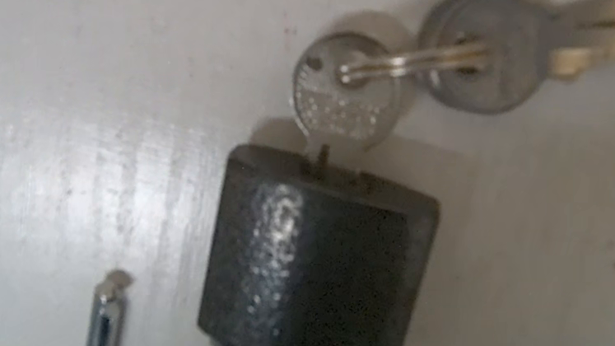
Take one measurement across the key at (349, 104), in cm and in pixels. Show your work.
Actual span ≈ 1.8 cm
Edges: (329, 34), (363, 150)
Span in the image = sqrt((363 - 329)^2 + (150 - 34)^2) = 121 px
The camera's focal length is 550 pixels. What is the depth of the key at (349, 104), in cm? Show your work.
Distance from the camera = focal length * actual span / span in the image = 550 * 1.8 / 121 = 8.2 cm
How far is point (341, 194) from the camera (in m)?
0.08
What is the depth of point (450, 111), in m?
0.09
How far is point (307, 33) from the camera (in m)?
0.09
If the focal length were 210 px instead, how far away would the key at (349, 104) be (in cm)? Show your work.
Distance from the camera = focal length * actual span / span in the image = 210 * 1.8 / 121 = 3.1 cm
